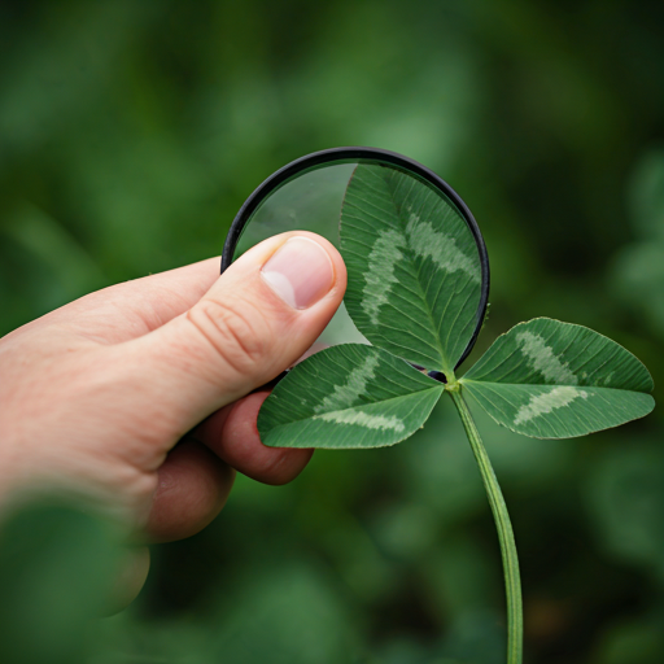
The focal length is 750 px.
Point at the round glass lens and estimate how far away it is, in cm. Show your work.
Position in the image: (383, 249)
Endpoints: (279, 171), (479, 327)
Apparent span = √((479 − 279)² + (327 − 171)²) = 254 px
Physical span ≈ 6.2 cm
Distance from the camera = focal length × physical span ÷ apparent span = 750 × 6.2 ÷ 254 = 18.3 cm
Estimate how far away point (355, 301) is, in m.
0.184
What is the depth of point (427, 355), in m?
0.180
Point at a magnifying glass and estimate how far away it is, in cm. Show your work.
Position in the image: (328, 205)
Endpoints: (250, 197), (481, 239)
Apparent span = √((481 − 250)² + (239 − 197)²) = 235 px
Physical span ≈ 6.2 cm
Distance from the camera = focal length × physical span ÷ apparent span = 750 × 6.2 ÷ 235 = 19.8 cm
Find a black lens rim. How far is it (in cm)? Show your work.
Position in the image: (365, 157)
Endpoints: (266, 180), (484, 245)
Apparent span = √((484 − 266)² + (245 − 180)²) = 227 px
Physical span ≈ 5.9 cm
Distance from the camera = focal length × physical span ÷ apparent span = 750 × 5.9 ÷ 227 = 19.5 cm
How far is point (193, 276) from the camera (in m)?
0.245
